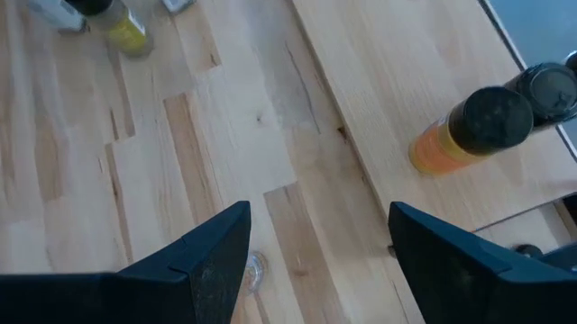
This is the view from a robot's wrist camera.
Query: Imagine looking back at the camera from the far side of the scene. Would the green-lidded jar at x=111, y=17 be on your right or left compared to the black-lidded jar at x=545, y=84?
Result: right
Query: Taking x to grow rightward, would the offset dx = x_object - x_centre for the orange jar at x=488, y=124 be negative or positive?
Result: positive
Query: If the green-lidded jar at x=111, y=17 and the orange jar at x=488, y=124 got mixed up and traded places, where would the orange jar at x=488, y=124 sit relative to the green-lidded jar at x=111, y=17 afterward, left or right?
Result: left
Query: After spinning the image half a turn, is the black-lidded jar at x=545, y=84 on the right-hand side?
Result: no
Query: After exchanging the positions of the black-lidded jar at x=545, y=84 and the green-lidded jar at x=111, y=17, would the camera see the green-lidded jar at x=111, y=17 as the more distant of the two?
Result: no
